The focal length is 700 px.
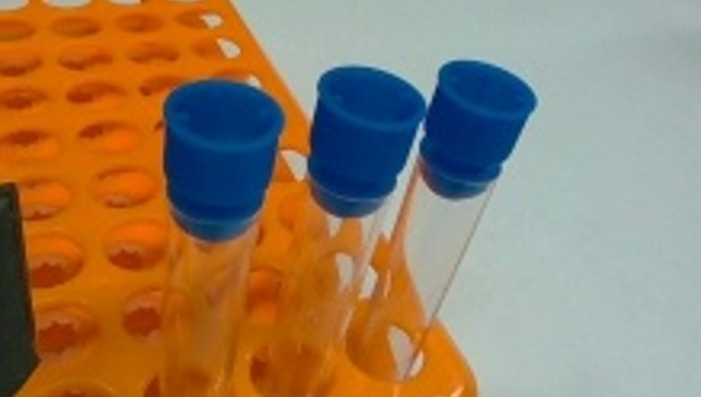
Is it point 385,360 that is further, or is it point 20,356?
point 385,360

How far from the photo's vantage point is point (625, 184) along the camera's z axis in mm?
314

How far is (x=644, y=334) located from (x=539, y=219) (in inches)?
2.37

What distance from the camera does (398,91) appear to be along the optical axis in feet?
0.35

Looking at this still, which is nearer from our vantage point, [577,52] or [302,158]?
[302,158]

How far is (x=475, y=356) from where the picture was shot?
22.4 cm

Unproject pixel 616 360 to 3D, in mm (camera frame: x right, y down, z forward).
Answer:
(87, 53, 234)

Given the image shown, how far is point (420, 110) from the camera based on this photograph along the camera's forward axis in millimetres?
103

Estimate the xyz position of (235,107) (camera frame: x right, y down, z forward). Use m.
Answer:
(-0.016, -0.013, 0.096)

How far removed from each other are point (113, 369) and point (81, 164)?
69mm

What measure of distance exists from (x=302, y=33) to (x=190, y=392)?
271mm

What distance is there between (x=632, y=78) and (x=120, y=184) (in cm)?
30.9

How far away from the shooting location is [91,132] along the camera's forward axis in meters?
0.20

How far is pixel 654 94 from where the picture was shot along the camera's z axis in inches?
15.15

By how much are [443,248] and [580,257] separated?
0.514 feet

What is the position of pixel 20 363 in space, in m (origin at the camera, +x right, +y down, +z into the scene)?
(-0.040, 0.020, 0.083)

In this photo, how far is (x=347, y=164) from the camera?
0.339ft

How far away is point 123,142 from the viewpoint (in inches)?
7.86

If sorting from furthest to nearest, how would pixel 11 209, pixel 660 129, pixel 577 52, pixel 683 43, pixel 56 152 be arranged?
pixel 683 43 → pixel 577 52 → pixel 660 129 → pixel 56 152 → pixel 11 209

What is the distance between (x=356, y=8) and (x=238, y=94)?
320 mm

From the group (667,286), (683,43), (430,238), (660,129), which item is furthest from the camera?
(683,43)

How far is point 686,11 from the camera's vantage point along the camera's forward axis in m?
0.49

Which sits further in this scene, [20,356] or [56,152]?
[56,152]
